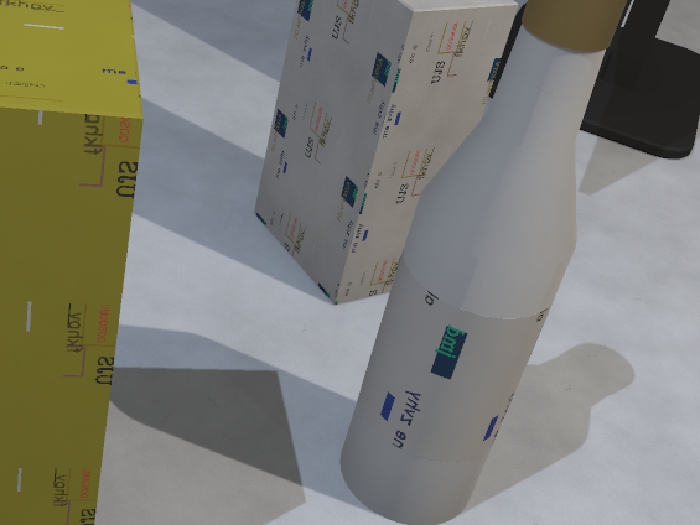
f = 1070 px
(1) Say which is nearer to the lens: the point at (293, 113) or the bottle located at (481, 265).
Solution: Going with the bottle located at (481, 265).
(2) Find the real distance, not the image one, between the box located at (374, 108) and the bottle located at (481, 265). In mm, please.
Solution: Looks like 151 mm.
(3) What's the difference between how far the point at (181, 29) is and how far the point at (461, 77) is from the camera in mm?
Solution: Roughly 284 mm.
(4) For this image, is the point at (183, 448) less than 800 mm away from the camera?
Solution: yes
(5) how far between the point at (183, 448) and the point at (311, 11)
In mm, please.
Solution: The distance is about 224 mm.
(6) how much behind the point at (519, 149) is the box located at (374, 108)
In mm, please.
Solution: I'd say 139 mm.
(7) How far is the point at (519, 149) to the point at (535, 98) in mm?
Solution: Roughly 19 mm in a straight line.
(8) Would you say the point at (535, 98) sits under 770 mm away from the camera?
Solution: yes
